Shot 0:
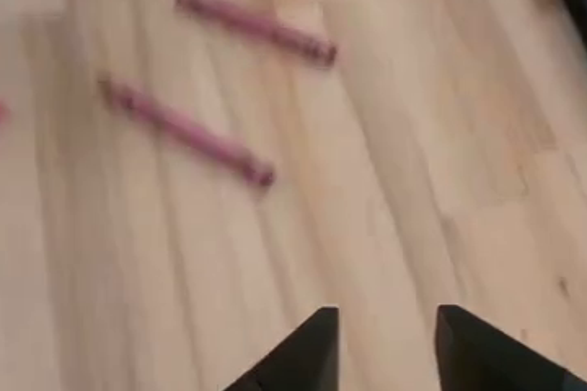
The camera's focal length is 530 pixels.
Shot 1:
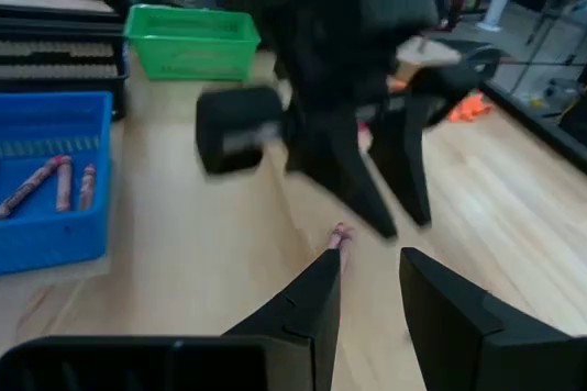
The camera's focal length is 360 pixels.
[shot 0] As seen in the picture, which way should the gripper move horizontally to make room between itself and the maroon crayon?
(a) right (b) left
a
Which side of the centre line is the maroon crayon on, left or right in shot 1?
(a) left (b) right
a
